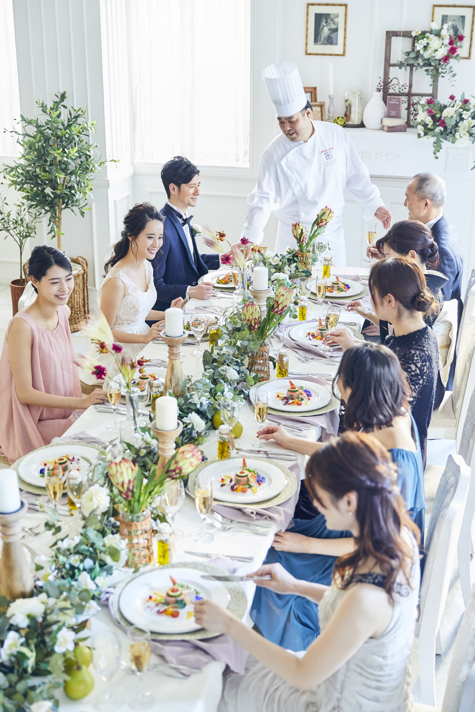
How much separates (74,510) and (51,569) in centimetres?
36

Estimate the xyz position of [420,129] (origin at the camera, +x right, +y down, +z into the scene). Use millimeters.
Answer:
(1241, -1533, 4892)

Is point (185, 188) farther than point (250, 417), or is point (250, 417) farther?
point (185, 188)

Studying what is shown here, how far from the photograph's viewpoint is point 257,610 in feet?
6.77

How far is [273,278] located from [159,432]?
167 centimetres

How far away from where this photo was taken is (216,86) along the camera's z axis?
554 centimetres

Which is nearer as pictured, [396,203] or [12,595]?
[12,595]

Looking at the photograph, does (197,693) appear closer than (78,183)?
Yes

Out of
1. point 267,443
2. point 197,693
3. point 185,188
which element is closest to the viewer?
point 197,693

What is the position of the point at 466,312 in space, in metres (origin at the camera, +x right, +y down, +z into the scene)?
(1.08, -0.20, 3.43)

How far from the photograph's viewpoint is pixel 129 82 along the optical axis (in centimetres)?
571

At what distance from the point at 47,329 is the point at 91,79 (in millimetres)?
3111

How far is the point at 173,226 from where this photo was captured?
387cm

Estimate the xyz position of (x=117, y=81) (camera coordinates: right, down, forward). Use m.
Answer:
(-0.91, -2.09, 5.48)

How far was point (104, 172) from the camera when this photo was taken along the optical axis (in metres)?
5.39

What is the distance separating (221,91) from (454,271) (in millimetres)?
2784

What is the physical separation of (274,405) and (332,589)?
1.03 meters

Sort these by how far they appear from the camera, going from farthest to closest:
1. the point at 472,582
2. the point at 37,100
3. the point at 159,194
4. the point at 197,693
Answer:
the point at 159,194, the point at 37,100, the point at 472,582, the point at 197,693

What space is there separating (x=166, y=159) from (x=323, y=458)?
482cm

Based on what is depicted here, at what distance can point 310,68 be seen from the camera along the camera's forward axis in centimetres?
525

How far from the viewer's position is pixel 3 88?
19.2ft

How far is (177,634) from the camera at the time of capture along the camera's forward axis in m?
1.46

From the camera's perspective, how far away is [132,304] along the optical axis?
334 centimetres
